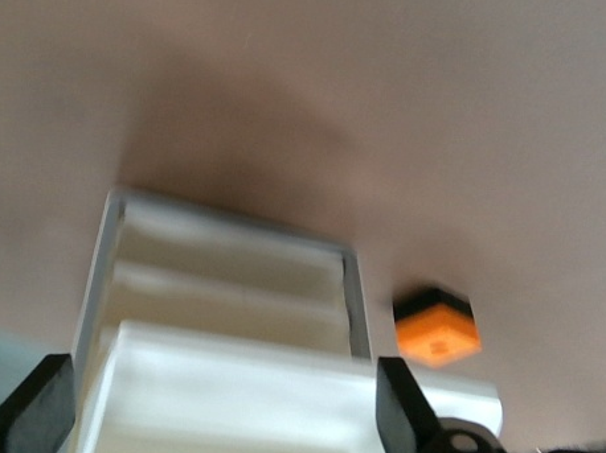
Query: will need to grip the orange box at (x=437, y=330), how wide is it
(A) 5.4 cm (B) 19.8 cm (C) 10.3 cm
Result: C
Query: How far away from the viewer does the drawer at (x=226, y=276) sit?
(A) 225.3 cm (B) 111.9 cm (C) 453.6 cm (D) 55.6 cm
Result: D
